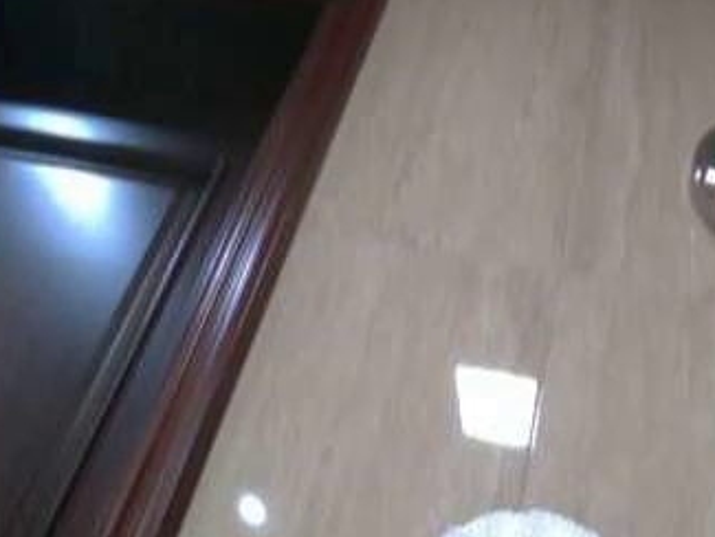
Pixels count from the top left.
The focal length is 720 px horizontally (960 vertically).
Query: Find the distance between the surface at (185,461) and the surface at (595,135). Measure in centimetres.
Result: 43.8 cm.
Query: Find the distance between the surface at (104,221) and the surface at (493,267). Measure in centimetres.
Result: 51.0 cm.
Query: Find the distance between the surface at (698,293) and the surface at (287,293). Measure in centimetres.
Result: 35.3 cm.
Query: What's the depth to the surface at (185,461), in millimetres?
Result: 559 mm.
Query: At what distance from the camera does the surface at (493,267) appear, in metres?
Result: 0.621 m.
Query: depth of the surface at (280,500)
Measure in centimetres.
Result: 54.0 cm.
